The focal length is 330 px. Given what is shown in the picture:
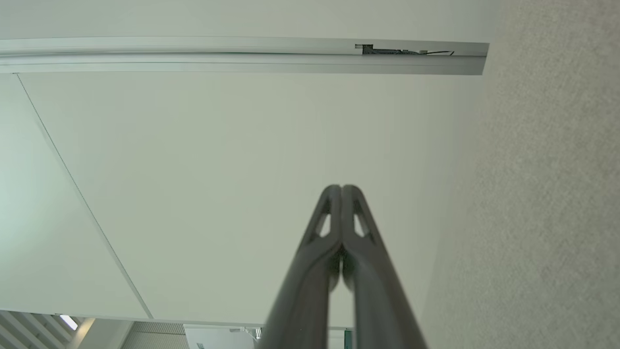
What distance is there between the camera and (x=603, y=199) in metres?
0.153

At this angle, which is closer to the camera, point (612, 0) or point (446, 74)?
point (612, 0)

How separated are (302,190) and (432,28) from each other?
1.583 ft

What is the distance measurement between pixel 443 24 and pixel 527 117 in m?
0.425

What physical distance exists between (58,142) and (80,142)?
56 mm

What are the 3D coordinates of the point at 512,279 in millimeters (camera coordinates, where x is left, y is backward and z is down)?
(-163, -245, 84)

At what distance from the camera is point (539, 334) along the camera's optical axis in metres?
0.205

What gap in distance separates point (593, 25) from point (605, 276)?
13.9 cm

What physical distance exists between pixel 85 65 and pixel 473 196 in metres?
0.782

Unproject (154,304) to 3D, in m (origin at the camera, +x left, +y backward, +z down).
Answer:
(0.578, -1.260, 0.482)

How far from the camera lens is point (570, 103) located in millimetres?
182

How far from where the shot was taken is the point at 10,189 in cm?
94.5

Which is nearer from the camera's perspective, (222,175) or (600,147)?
(600,147)

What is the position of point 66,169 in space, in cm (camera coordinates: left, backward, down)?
(62.7, -88.9, -1.4)

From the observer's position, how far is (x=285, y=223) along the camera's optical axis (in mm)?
935

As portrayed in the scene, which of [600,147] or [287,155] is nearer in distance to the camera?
[600,147]

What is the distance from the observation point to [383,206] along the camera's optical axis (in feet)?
2.827

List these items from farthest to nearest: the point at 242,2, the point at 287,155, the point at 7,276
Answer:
the point at 7,276 → the point at 287,155 → the point at 242,2

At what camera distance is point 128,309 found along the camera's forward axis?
1.265 metres

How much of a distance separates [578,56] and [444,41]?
46.9 centimetres

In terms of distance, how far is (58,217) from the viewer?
0.995 metres

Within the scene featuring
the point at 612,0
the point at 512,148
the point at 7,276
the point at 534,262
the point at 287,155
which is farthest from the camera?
the point at 7,276

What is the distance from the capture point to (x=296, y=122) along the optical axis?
2.423 feet
